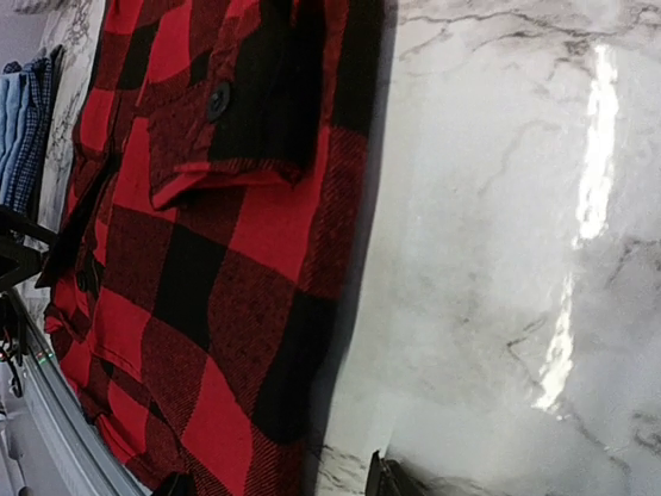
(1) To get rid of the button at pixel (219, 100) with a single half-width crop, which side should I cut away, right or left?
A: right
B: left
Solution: B
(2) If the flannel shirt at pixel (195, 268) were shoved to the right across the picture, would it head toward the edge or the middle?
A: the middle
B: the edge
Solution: A
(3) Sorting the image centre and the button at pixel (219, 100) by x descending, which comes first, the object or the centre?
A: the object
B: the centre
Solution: B
